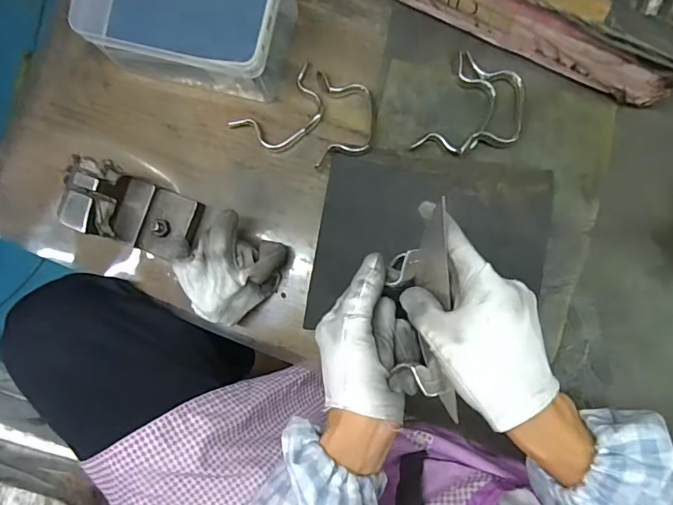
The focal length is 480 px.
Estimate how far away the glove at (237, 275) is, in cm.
43.0
